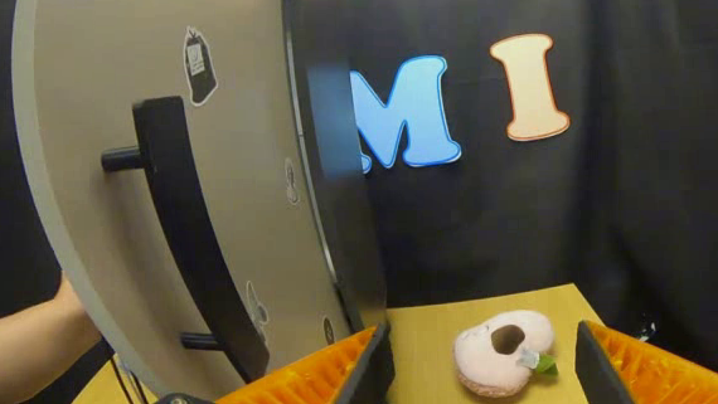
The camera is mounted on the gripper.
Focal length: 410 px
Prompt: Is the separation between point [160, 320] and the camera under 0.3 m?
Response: yes

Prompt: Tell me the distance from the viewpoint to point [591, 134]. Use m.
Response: Maybe 0.882 m.

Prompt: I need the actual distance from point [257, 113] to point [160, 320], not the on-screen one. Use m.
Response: approx 0.220 m

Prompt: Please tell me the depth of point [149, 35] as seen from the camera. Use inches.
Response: Close to 6.3 in.

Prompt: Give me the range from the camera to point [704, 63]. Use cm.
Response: Roughly 53.4 cm from the viewpoint.

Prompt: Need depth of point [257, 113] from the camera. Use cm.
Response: Roughly 32.6 cm.

